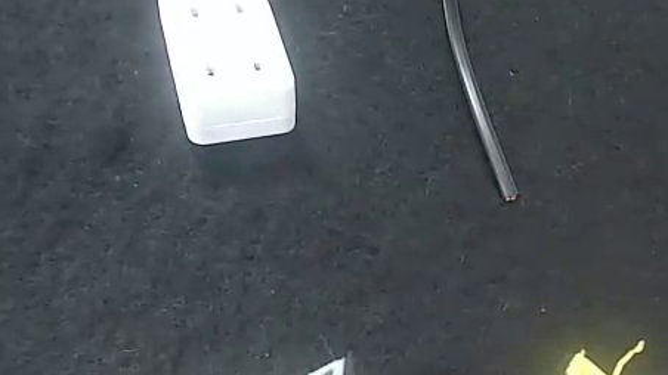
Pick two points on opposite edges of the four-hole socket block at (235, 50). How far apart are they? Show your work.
True size ≈ 3.0 cm
Edge pixels: (170, 64), (283, 41)
Size in pixels = √((283 − 170)² + (64 − 41)²) = 115 px
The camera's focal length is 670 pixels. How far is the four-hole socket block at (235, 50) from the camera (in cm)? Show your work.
Distance = focal length × true size / size in pixels = 670 × 3.0 / 115 = 17.5 cm
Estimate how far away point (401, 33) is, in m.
0.223
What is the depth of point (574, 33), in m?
0.239
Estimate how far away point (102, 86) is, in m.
0.193
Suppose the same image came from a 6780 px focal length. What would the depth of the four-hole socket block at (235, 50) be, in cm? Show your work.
Distance = focal length × true size / size in pixels = 6780 × 3.0 / 115 = 176.9 cm
